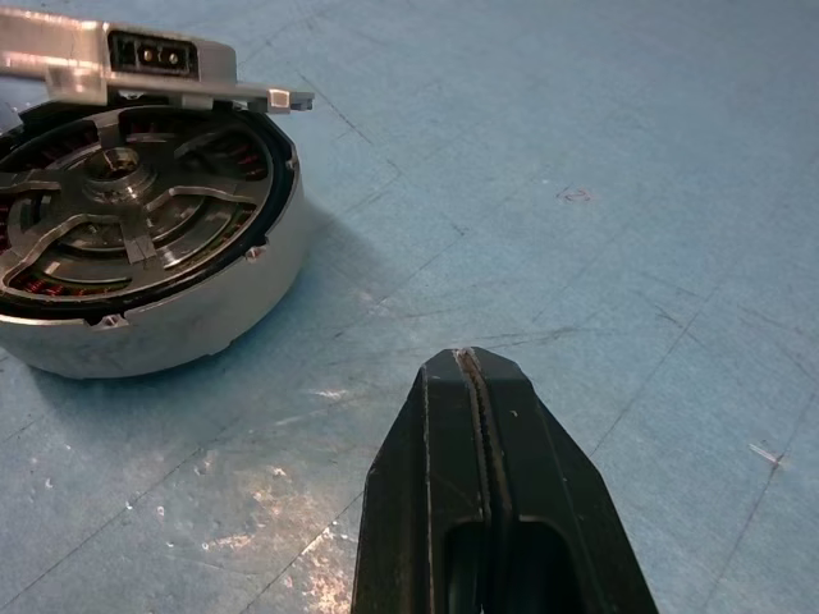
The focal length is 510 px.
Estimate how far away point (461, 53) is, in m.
0.244
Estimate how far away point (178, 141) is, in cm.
15.0
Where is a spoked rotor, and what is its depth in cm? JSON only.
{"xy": [122, 212], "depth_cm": 13.1}
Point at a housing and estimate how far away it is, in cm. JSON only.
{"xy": [192, 307], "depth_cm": 11.7}
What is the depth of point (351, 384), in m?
0.140
